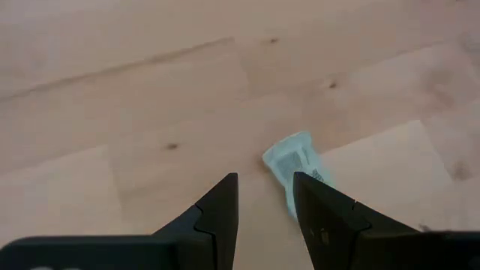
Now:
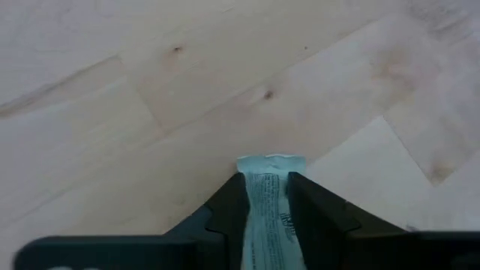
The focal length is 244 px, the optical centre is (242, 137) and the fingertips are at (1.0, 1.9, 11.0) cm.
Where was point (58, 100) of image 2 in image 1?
[188, 61]
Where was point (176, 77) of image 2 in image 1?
[269, 59]
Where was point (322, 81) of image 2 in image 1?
[375, 85]
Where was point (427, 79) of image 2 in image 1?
[464, 100]
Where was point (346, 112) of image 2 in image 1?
[391, 111]
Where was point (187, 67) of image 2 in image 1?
[278, 54]
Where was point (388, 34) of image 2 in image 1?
[437, 60]
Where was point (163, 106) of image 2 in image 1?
[256, 78]
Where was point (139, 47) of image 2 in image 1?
[248, 35]
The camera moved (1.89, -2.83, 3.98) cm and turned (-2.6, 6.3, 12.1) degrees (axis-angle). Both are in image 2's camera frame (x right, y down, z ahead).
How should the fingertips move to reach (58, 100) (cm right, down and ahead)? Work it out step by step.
Same point in image 1: (188, 61)
Lens distortion: small
Without the rotation = (188, 61) rotated by (2.6, -6.3, -12.1) degrees = (141, 62)
Disparity in x = 141 - 58 = 83 px
Pixels from centre = 141 - 242 = -101 px
Depth = (focal length × move right - pixels from centre × move ahead) / disparity = (244 × 1.89 - (-101) × 3.98) / 83 = (461.16 - (-401.98)) / 83 = 863.14 / 83 = 10.4 cm
Right of the camera ≈ -8.0 cm
Down from the camera ≈ -1.6 cm
From the fingertips = (right, down, depth) - fingertips = (-8.0, -1.6, 10.4) - (1.0, 1.9, 11.0) = (-9.0, -3.5, -0.6) cm
Is that point where the fingertips would close? no
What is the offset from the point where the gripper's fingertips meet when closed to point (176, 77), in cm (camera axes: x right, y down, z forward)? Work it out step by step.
Same point in image 1: (269, 59)
Lens distortion: small
Without the rotation = (269, 59) rotated by (2.6, -6.3, -12.1) degrees = (224, 46)
Disparity in x = 224 - 176 = 48 px
Pixels from centre = 224 - 242 = -18 px
Depth = (focal length × move right - pixels from centre × move ahead) / disparity = (244 × 1.89 - (-18) × 3.98) / 48 = (461.16 - (-71.64)) / 48 = 532.8 / 48 = 11.1 cm
Right of the camera = (x - centre x) × depth / focal length = (176 - 242) × 11.1 / 244 = -3.0 cm
Down from the camera = (y - centre y) × depth / focal length = (77 - 137) × 11.1 / 244 = -2.7 cm
From the fingertips = (right, down, depth) - fingertips = (-3.0, -2.7, 11.1) - (1.0, 1.9, 11.0) = (-4.0, -4.6, 0.1) cm
Is that point where the fingertips would close? no
